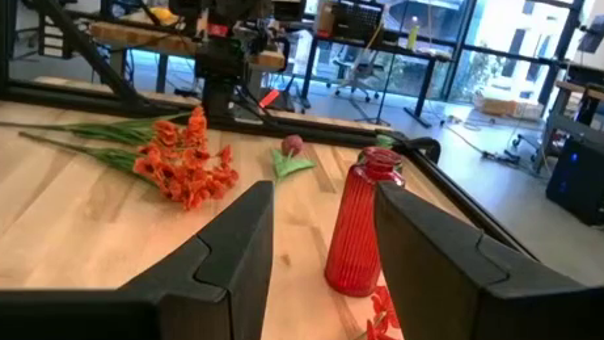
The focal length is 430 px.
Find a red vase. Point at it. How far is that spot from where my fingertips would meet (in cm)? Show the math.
Where the fingertips would meet: pixel (333, 201), depth ≈ 10.9 cm
Red vase: pixel (353, 265), depth ≈ 38.0 cm
Forward = object depth - fingertip depth = 38.0 - 10.9 = 27.1 cm
Right of the fingertips ≈ 4.4 cm
Down from the fingertips ≈ 10.4 cm
Distance = √(forward² + right² + down²) = √(27.1² + 4.4² + 10.4²) = 29.4 cm
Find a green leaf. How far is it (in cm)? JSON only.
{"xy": [288, 166], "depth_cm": 64.1}
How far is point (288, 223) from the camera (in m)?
0.496
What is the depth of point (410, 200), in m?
0.092
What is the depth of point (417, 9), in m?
4.468
